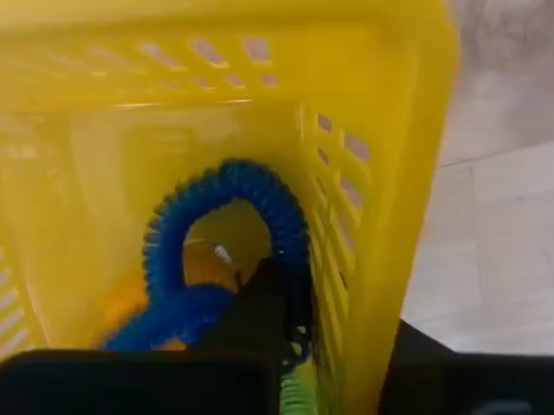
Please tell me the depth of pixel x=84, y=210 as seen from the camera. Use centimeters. 12.6
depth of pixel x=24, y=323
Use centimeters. 13.6
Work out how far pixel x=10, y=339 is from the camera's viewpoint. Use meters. 0.131
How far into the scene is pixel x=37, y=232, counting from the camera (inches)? 5.0
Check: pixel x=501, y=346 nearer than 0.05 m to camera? no
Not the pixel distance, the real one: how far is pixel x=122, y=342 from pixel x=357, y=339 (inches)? 3.1
